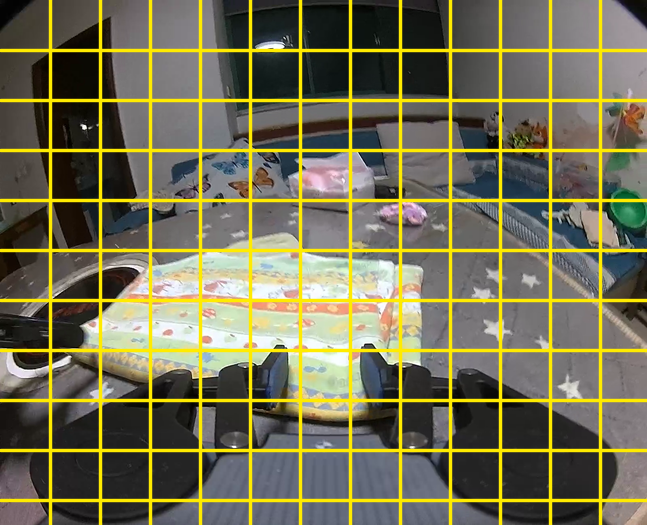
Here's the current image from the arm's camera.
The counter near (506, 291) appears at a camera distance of 0.8 ft.
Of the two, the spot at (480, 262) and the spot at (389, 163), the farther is the spot at (389, 163).
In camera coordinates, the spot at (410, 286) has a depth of 0.8 ft.
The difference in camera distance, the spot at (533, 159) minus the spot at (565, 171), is 1.0 ft.
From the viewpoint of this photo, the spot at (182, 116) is 5.4 ft away.
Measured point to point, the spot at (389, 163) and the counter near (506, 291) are 5.6 ft apart.
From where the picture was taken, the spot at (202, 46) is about 4.6 ft away.
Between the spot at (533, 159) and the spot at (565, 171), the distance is 1.1 ft.
